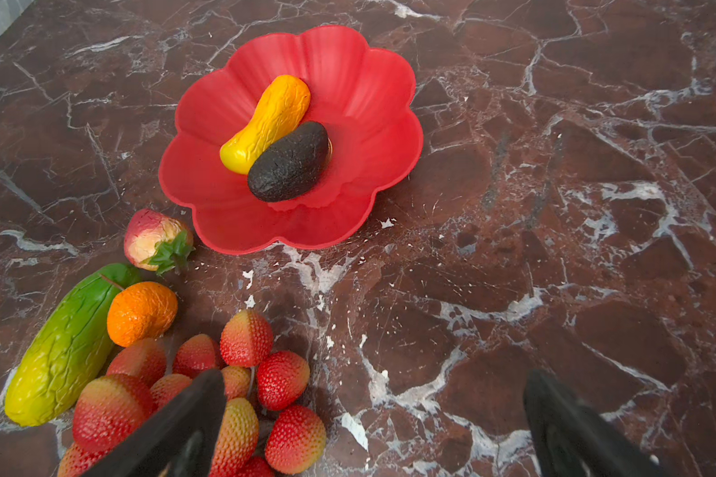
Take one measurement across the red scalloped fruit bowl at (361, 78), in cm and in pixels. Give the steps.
Real size ≈ 24.7 cm
Edge pixels: (161, 158), (420, 124)
Apparent size = √((420 - 161)² + (158 - 124)²) = 261 px
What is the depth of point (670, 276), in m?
0.246
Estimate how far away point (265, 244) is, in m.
0.241
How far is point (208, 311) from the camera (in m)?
0.278
